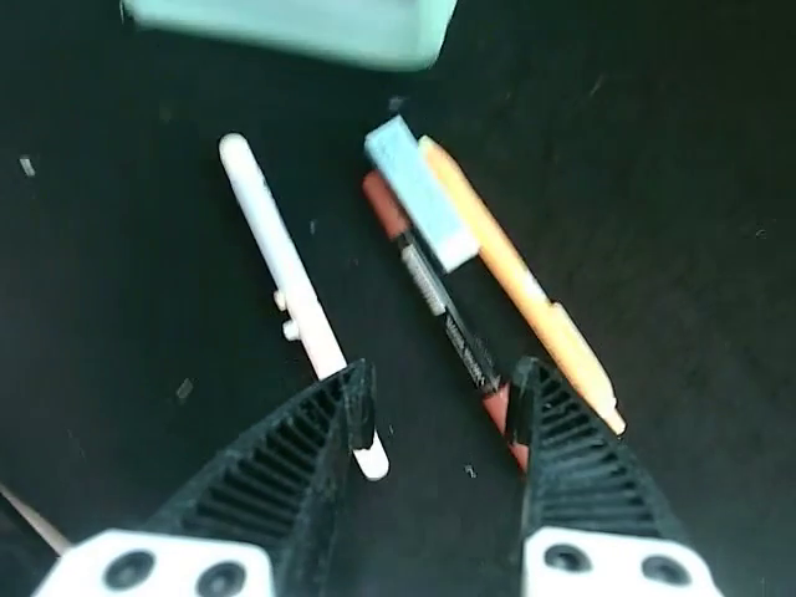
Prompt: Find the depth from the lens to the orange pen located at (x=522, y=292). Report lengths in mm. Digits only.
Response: 248

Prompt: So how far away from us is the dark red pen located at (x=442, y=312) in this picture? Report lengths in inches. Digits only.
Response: 9.8

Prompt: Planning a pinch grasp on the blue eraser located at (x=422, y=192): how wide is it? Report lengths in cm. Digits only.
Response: 1.8

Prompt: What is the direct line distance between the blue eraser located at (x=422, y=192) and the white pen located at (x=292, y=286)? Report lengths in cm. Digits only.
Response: 6.7

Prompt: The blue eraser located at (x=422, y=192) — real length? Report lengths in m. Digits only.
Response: 0.068

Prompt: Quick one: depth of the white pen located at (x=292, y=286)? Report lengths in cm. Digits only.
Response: 23.7

